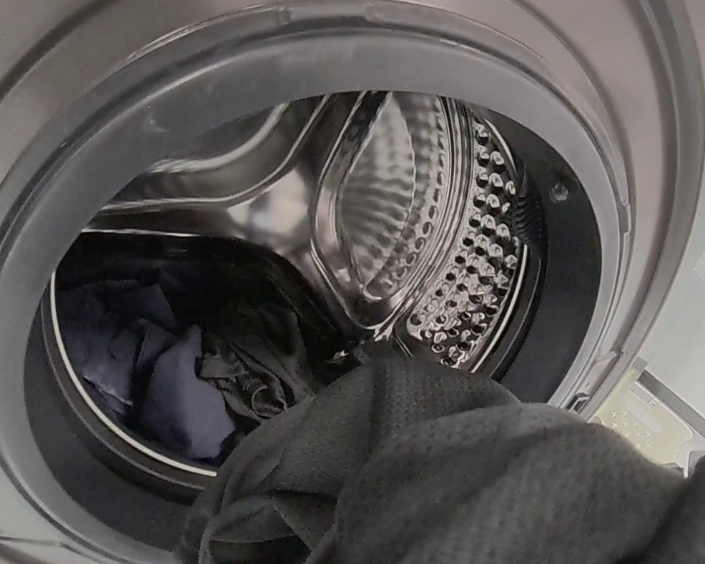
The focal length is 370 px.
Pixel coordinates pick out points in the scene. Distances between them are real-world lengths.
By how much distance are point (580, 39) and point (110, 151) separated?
0.129 meters

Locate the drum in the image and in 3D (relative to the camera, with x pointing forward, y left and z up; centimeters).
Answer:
(395, 221), at (45.6, -5.3, 7.6)

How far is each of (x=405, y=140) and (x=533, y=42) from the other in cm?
33.9

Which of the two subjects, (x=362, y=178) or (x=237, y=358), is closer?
(x=237, y=358)

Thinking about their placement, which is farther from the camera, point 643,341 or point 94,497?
point 643,341

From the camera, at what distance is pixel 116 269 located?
0.361 meters

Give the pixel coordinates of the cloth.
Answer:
(523, 550)

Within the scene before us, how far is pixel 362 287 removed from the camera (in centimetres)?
48.0

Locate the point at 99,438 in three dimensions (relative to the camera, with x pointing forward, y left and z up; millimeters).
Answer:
(191, 154, -91)

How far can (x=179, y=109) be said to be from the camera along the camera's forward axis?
64 mm

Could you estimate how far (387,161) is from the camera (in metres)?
0.413

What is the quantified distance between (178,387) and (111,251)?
16.7 cm

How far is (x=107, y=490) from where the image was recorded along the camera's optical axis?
16.9 centimetres

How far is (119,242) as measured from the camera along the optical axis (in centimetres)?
35.3

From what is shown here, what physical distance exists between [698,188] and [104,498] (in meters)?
0.366

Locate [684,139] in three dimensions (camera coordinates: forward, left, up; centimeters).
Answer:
(12.8, -15.5, 7.1)

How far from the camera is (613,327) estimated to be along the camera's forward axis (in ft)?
0.649

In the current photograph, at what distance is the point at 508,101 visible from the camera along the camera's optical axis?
8.6 centimetres

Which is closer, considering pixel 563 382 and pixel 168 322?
pixel 563 382
